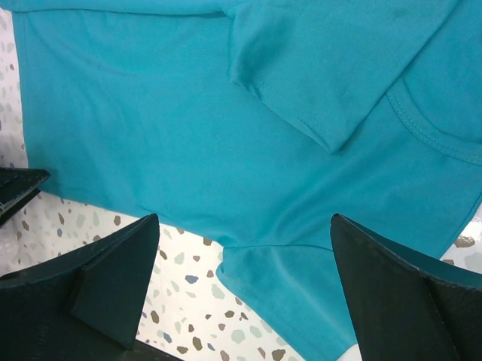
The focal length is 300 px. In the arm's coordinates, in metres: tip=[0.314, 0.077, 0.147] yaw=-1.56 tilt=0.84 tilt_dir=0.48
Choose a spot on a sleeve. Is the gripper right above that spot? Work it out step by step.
Sleeve: pixel (318, 60)
Spot straight below the gripper: (312, 185)
Offset right in the picture: about 0.004 m
Offset up in the picture: about 0.105 m
Picture right, in the arm's axes = (cos(yaw), sin(yaw)) = (cos(-1.56), sin(-1.56)) = (0.011, -1.000)
Picture up, in the arm's axes = (-sin(yaw), cos(yaw)) = (1.000, 0.011)
Move = offset right * picture right + offset up * picture up = 0.004 * (0.011, -1.000) + 0.105 * (1.000, 0.011) = (0.105, -0.003) m
Goal = tip + move = (0.314, 0.077) + (0.105, -0.003) = (0.419, 0.074) m
Length of the move = sqrt(0.105^2 + (-0.003)^2) = 0.105 m
Lined up (within 0.02 m)? 0.105 >= 0.02, so no
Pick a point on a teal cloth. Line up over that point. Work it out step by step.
Teal cloth: pixel (243, 120)
Spot straight below the gripper: (312, 185)
Offset right in the picture: about -0.068 m
Offset up in the picture: about 0.059 m
Picture right, in the arm's axes = (cos(yaw), sin(yaw)) = (cos(-1.56), sin(-1.56)) = (0.011, -1.000)
Picture up, in the arm's axes = (-sin(yaw), cos(yaw)) = (1.000, 0.011)
Move = offset right * picture right + offset up * picture up = -0.068 * (0.011, -1.000) + 0.059 * (1.000, 0.011) = (0.058, 0.069) m
Goal = tip + move = (0.314, 0.077) + (0.058, 0.069) = (0.372, 0.146) m
Length of the move = sqrt(0.058^2 + 0.069^2) = 0.090 m
Lined up before the move (within 0.02 m)? 0.090 >= 0.02, so no
